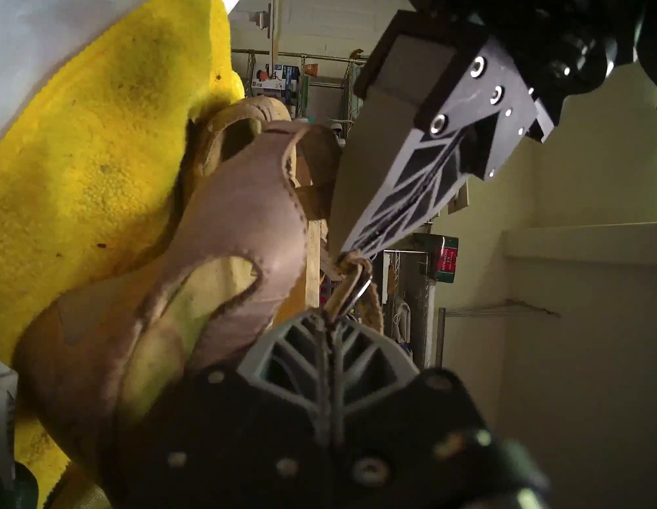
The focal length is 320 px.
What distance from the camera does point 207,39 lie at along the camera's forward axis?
0.14 meters

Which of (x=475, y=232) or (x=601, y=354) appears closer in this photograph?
(x=601, y=354)

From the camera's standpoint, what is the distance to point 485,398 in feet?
8.92

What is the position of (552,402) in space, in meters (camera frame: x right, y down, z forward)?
(1.719, 1.169, 2.250)

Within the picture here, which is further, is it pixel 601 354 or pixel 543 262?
pixel 543 262

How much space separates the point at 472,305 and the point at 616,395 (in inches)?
48.84

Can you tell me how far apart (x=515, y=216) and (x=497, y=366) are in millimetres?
1326

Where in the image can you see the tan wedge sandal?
(201, 271)

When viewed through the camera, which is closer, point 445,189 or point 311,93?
point 445,189

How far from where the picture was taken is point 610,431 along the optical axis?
1751 millimetres

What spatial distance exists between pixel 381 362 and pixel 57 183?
0.11 metres

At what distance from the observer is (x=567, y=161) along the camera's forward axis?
230.1cm

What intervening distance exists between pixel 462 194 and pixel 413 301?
33.93 inches

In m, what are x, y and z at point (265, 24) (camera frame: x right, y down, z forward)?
(-0.372, -1.341, 1.665)

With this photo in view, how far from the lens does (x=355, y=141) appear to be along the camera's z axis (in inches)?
4.20

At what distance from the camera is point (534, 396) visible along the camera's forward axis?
7.968 ft

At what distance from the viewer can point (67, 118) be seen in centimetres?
8.6

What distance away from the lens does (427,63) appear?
0.283 feet
